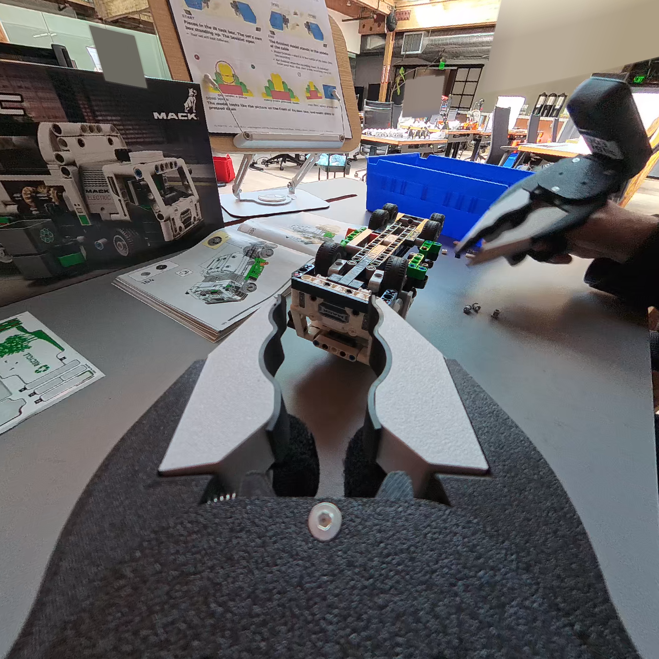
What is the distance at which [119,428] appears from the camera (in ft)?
0.617

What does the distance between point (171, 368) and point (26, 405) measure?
0.305ft

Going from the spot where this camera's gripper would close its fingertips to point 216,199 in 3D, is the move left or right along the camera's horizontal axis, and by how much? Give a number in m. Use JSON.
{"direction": "left", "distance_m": 0.170}

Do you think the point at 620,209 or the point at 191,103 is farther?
the point at 191,103

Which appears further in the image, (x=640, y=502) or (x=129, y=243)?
(x=129, y=243)

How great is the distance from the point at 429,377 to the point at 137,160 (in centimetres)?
40.1

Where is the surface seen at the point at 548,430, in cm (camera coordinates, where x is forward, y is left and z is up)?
(21.0, -16.6, -7.6)

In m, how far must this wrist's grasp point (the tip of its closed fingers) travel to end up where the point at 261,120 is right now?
0.464

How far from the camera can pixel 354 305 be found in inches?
6.77

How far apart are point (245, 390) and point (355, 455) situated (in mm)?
129

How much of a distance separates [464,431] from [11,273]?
16.30 inches

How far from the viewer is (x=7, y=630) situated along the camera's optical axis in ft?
0.382

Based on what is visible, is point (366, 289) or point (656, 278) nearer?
point (366, 289)

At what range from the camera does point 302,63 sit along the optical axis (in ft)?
1.611

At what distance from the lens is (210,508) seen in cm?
5.1

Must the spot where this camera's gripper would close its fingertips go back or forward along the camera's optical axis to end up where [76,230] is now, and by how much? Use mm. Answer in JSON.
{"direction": "forward", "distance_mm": 148}

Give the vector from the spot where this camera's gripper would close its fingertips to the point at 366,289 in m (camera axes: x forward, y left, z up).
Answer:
(0.042, -0.026, 0.013)

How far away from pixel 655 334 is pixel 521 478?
48.0cm

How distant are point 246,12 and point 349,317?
572 millimetres

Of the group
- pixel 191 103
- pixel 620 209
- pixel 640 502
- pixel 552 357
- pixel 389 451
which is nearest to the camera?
pixel 389 451

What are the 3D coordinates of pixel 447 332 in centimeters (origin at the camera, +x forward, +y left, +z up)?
(29.6, -12.6, -0.3)

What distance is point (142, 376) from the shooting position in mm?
223

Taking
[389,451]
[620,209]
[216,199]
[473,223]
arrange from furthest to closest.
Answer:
1. [473,223]
2. [216,199]
3. [620,209]
4. [389,451]

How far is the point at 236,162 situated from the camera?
4600 mm

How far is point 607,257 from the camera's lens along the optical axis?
0.335 metres

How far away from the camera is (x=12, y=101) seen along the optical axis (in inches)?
9.20

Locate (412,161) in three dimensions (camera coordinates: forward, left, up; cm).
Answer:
(67.6, -20.4, 41.0)
